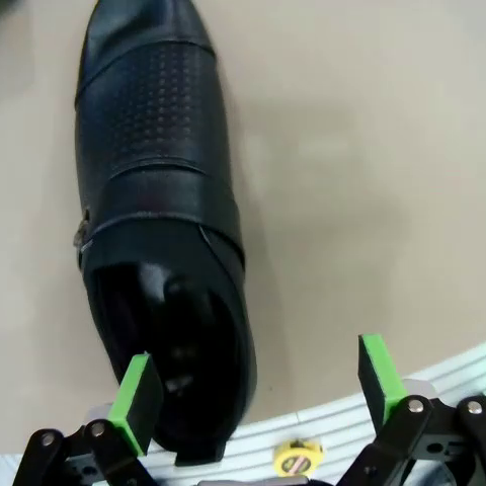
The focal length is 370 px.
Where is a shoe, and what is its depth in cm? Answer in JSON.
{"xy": [160, 203], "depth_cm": 14.1}
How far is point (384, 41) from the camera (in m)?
0.20
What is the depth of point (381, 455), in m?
0.08
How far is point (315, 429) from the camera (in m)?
0.44
